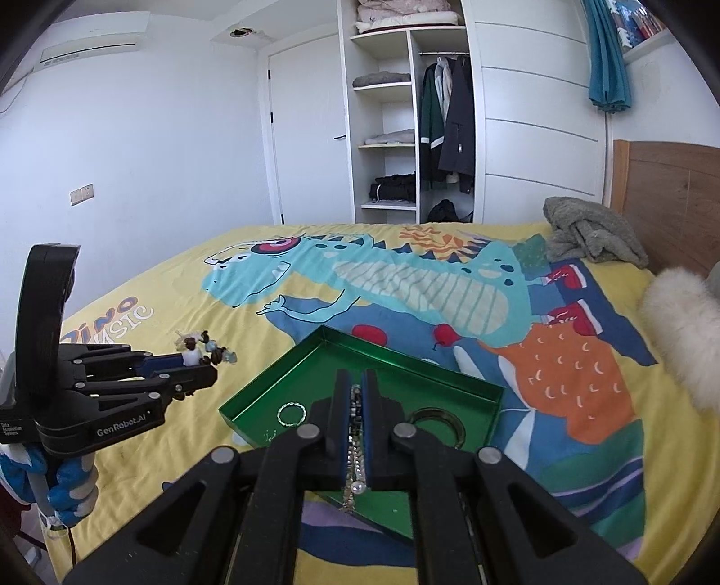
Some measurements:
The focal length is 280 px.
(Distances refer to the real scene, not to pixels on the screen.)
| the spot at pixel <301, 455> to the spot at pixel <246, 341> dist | 0.447 m |
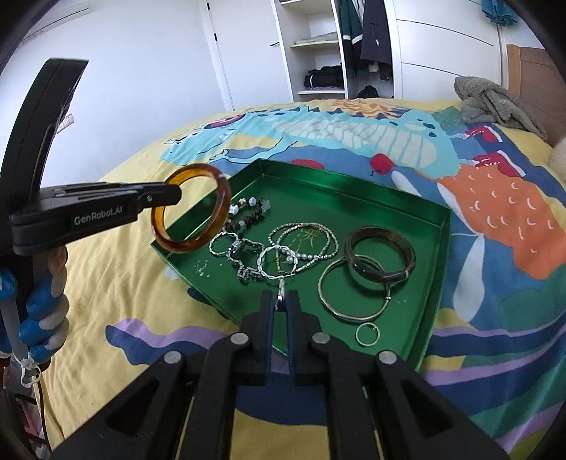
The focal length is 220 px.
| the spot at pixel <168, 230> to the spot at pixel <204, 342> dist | 0.153 m |
